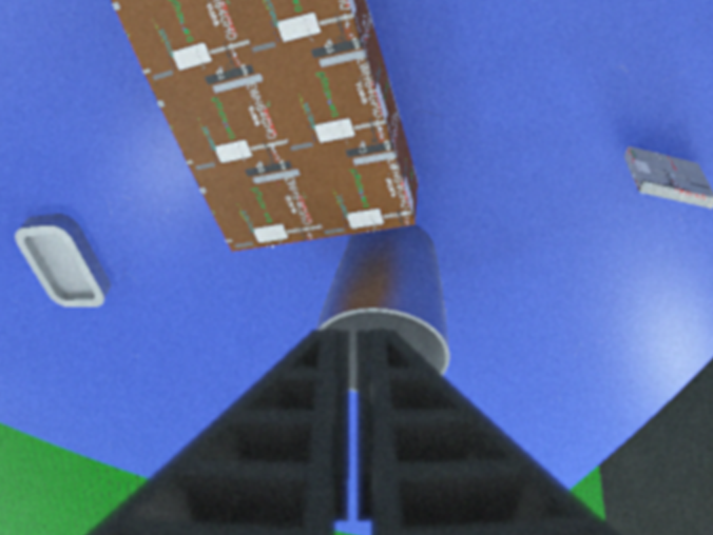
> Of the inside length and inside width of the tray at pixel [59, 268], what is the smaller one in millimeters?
42
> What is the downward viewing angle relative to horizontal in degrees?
47
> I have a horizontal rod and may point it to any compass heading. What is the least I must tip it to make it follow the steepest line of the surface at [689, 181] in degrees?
89
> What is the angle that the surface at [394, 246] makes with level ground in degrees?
83
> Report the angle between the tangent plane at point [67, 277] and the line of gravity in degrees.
90
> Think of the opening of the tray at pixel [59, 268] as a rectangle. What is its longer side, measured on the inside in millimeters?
69
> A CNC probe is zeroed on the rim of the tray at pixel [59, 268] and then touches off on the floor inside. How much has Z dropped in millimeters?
8
